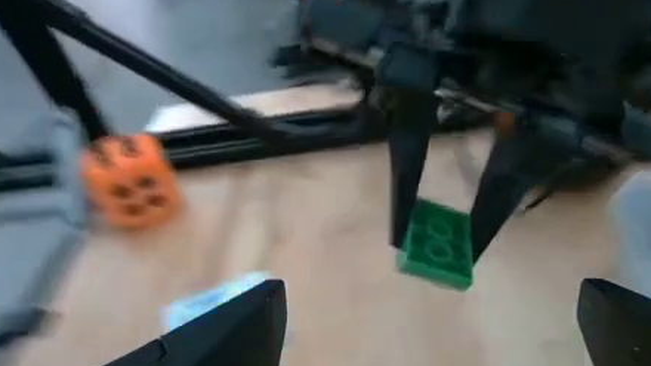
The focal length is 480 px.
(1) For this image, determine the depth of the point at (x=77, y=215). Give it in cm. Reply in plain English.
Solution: The camera is separated from the point at (x=77, y=215) by 58.6 centimetres.
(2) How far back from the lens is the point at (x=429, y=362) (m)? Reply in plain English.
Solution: The estimated depth of the point at (x=429, y=362) from the camera is 0.355 metres.
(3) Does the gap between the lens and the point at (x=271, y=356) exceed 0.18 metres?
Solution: no
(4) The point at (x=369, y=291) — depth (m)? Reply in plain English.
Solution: From where the picture was taken, the point at (x=369, y=291) is about 0.425 metres away.
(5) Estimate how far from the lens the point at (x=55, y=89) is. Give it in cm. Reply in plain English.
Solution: Along the camera's viewing axis, the point at (x=55, y=89) is 59.1 centimetres out.
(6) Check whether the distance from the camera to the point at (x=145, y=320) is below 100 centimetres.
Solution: yes
